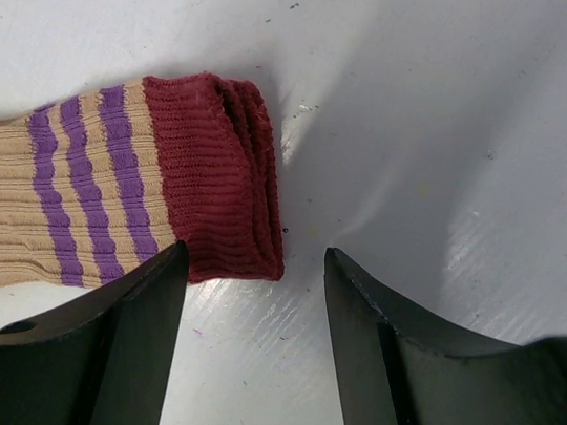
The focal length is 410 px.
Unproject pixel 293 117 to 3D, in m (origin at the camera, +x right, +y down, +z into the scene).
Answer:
(0.003, -0.034, 0.145)

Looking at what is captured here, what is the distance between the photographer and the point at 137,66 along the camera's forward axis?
0.513ft

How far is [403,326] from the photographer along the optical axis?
79 millimetres

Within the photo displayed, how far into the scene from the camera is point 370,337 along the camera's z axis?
0.08 meters

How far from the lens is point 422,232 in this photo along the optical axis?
0.14 m

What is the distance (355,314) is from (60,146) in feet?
0.45

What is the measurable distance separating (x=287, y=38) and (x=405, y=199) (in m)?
0.07

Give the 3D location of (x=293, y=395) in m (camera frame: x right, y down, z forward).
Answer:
(0.004, 0.076, 0.172)

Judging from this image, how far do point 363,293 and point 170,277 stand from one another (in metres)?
0.06

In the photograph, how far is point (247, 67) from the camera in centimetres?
14.5

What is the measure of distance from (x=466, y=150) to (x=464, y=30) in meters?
0.04

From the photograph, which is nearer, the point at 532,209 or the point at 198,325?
the point at 532,209

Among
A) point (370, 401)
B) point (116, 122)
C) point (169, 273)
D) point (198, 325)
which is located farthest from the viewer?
point (198, 325)

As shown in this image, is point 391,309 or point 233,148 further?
point 233,148

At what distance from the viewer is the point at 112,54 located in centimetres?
15.8

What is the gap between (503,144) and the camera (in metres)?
0.13

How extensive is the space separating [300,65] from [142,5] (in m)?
0.07

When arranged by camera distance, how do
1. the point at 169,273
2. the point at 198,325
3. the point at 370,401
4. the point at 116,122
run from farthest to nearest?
the point at 198,325
the point at 116,122
the point at 169,273
the point at 370,401

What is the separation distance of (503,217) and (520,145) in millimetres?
24

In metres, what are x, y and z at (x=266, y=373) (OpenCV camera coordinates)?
(-0.007, 0.068, 0.174)

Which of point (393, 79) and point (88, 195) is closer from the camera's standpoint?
point (393, 79)

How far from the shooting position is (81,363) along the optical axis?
6.8 cm

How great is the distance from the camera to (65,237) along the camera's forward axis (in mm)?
173
